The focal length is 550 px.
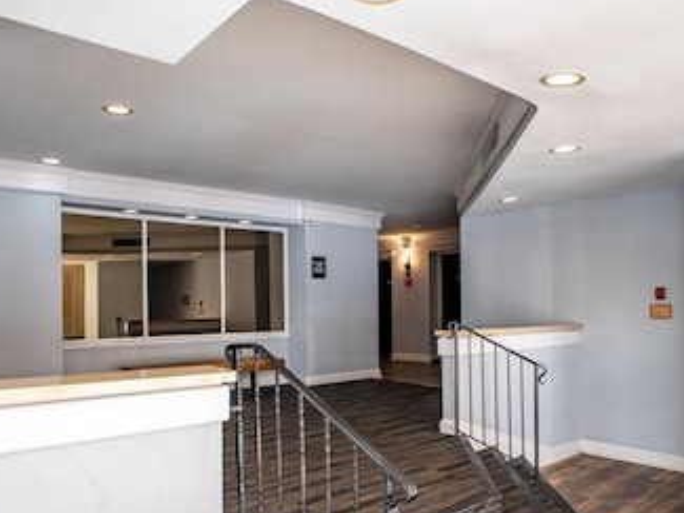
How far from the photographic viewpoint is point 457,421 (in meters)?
4.54

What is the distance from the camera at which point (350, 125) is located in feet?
13.6

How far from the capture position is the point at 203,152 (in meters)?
4.91

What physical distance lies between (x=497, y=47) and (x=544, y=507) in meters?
3.09

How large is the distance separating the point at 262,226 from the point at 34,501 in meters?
5.64

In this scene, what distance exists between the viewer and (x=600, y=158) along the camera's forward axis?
13.2 feet

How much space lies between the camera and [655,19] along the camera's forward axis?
2115mm

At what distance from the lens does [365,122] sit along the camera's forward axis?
162 inches

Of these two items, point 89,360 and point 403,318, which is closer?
point 89,360

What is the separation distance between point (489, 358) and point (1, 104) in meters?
4.12

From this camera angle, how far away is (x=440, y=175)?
5.85 meters

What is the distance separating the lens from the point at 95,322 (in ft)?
19.8

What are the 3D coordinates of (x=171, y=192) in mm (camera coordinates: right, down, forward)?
(-1907, -685, 6270)

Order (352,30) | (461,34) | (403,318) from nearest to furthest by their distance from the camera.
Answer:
(461,34), (352,30), (403,318)

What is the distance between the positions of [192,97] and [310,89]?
75 centimetres

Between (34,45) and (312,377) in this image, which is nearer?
(34,45)

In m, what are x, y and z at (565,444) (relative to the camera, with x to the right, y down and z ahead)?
(2.17, 1.85, 5.26)

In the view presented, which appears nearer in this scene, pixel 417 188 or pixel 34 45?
pixel 34 45

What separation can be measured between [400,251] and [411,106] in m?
7.21

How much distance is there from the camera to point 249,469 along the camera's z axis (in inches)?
154

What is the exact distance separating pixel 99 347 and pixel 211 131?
9.88 ft

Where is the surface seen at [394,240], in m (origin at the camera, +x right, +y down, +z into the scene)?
(1.01, -0.26, 10.89)

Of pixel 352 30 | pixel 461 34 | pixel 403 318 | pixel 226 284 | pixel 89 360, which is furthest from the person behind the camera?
pixel 403 318
